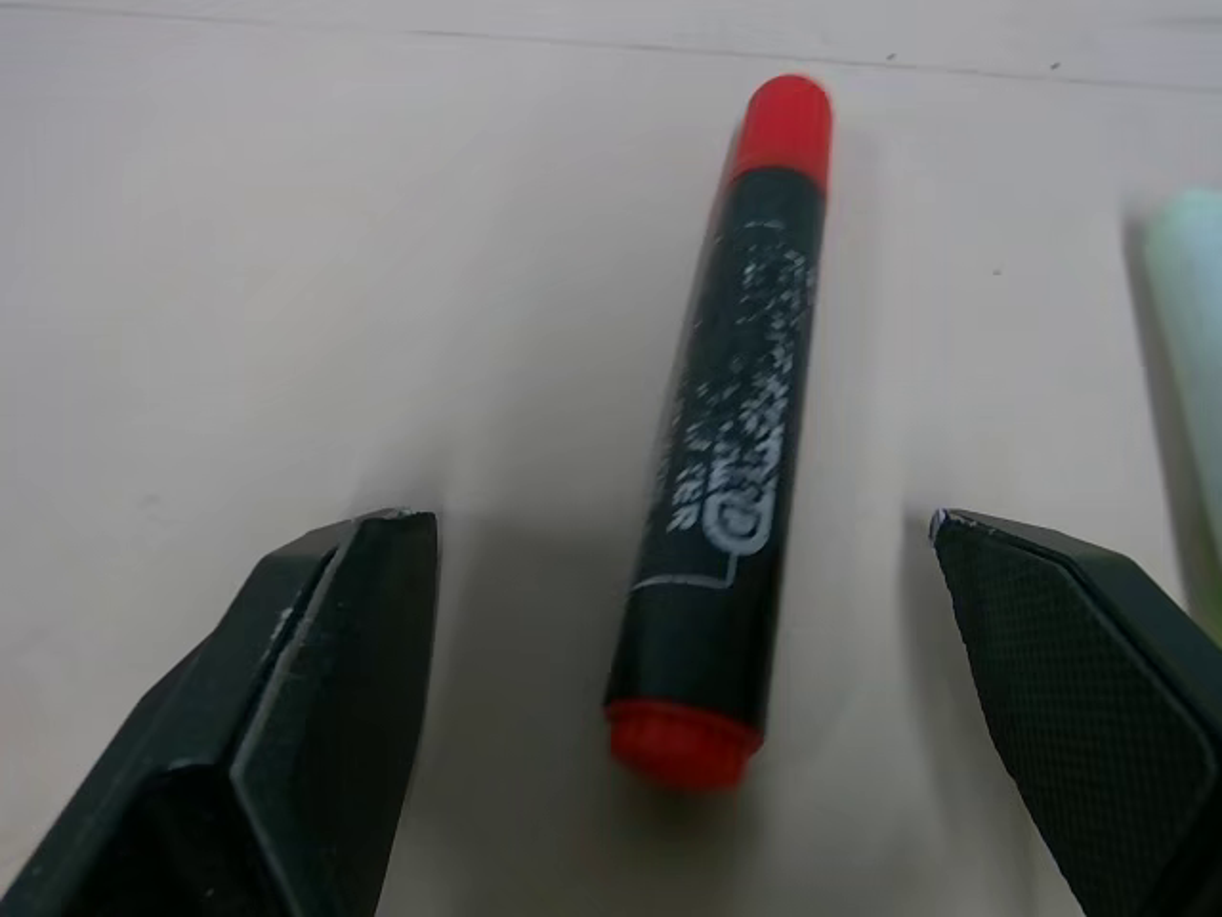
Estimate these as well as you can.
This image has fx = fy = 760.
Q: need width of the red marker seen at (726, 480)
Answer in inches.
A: 0.7 inches.
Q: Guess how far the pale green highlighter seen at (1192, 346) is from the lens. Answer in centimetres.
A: 12.4 centimetres.
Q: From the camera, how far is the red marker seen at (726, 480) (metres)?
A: 0.092 metres.
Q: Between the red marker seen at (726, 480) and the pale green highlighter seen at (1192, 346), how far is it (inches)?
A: 3.6 inches.
